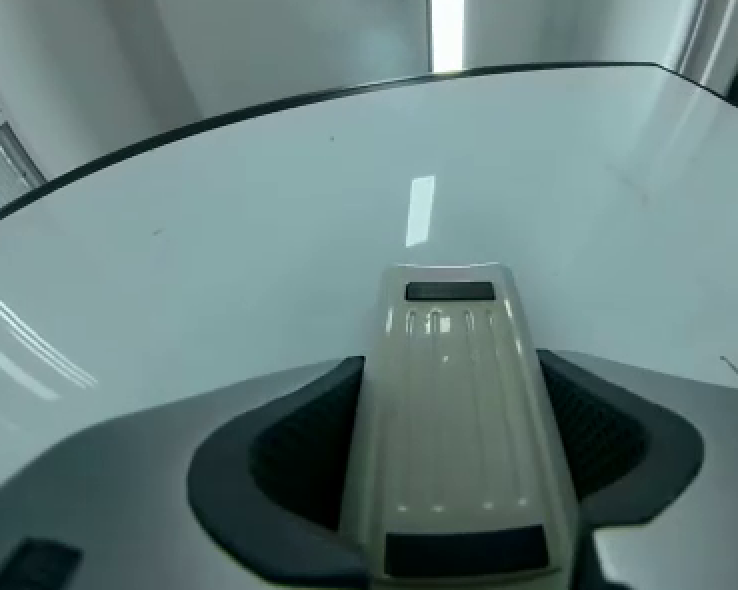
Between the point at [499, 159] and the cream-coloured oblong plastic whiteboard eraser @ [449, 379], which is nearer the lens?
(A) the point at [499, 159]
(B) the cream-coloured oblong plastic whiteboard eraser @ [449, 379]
(B) the cream-coloured oblong plastic whiteboard eraser @ [449, 379]
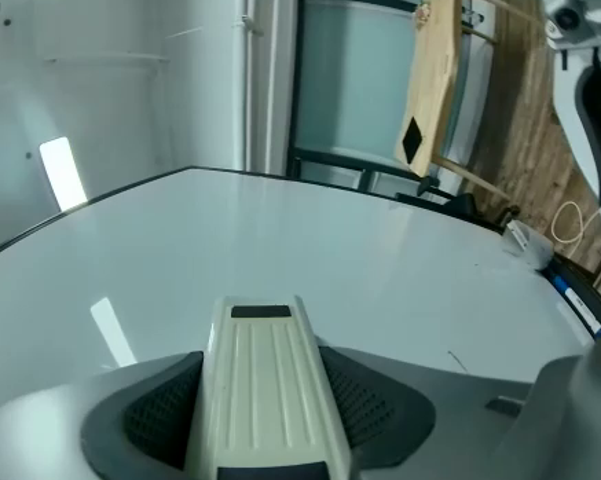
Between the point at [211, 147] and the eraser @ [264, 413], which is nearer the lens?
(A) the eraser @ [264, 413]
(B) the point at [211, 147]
(A) the eraser @ [264, 413]
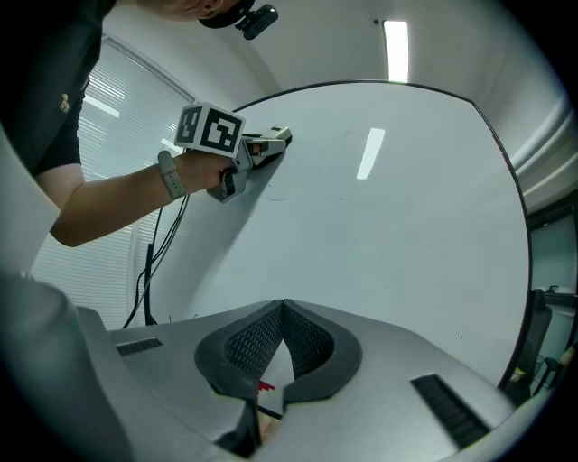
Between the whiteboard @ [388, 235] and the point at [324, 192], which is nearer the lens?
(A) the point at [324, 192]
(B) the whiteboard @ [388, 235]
(B) the whiteboard @ [388, 235]
